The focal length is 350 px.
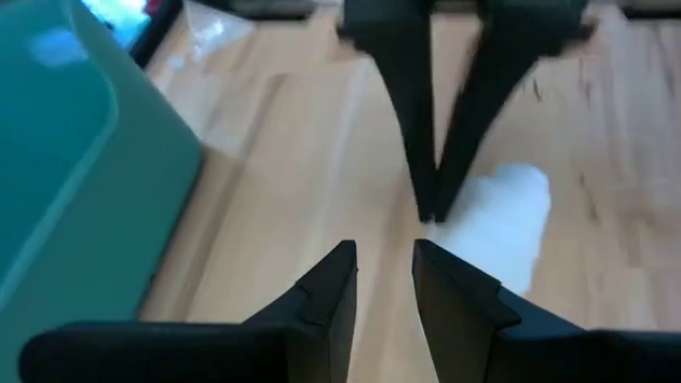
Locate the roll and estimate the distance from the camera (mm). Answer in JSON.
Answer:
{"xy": [502, 218], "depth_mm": 163}

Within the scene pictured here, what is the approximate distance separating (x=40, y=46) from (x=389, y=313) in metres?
0.28

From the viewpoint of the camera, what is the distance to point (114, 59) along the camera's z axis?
0.656 ft

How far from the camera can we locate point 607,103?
0.17 metres

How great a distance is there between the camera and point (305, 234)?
202 mm

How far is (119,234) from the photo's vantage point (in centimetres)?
19.6

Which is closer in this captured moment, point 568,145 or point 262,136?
point 568,145

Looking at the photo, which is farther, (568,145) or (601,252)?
(568,145)

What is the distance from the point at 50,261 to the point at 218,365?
0.17 meters

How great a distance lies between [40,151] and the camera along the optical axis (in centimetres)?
29.8

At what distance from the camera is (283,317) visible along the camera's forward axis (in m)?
0.06

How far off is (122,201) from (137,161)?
25 millimetres

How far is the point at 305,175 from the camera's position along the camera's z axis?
22.5cm

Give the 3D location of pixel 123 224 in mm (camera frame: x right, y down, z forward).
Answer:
(-124, 19, 199)

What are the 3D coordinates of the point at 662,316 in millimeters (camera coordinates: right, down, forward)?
(116, 45, 123)

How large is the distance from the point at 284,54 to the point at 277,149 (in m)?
0.11

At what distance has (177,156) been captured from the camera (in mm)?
241

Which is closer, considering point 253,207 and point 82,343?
point 82,343
